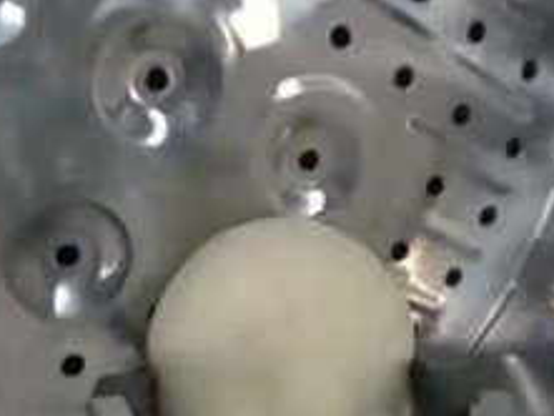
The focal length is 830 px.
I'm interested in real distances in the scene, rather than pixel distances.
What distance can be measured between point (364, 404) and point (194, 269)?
0.060 meters

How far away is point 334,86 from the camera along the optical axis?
23.3cm

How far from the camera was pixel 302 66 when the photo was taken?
0.227m

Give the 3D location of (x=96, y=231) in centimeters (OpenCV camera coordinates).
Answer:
(-4.8, 0.6, 21.8)

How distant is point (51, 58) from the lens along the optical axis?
20.1 centimetres

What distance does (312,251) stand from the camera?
9.19 inches

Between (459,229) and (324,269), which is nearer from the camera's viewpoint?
(324,269)

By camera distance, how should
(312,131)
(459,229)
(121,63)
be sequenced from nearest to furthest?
(121,63) → (312,131) → (459,229)

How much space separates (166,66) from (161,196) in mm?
35

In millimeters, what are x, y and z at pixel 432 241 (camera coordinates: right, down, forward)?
(48, 10, 259)

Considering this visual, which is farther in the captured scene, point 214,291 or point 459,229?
point 459,229

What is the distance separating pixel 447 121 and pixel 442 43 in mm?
23

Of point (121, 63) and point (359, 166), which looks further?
point (359, 166)

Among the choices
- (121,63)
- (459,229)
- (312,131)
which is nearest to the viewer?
(121,63)

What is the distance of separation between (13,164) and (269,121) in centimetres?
6.9

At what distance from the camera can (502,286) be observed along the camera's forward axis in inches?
10.76

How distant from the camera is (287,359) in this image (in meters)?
0.227

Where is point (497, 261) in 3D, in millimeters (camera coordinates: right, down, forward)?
(71, 17, 269)

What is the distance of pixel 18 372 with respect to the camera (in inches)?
8.76

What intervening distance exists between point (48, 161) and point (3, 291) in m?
0.037

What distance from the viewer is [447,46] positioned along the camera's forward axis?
0.244 metres

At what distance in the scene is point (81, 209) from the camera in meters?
0.215

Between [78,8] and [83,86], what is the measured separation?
19 mm
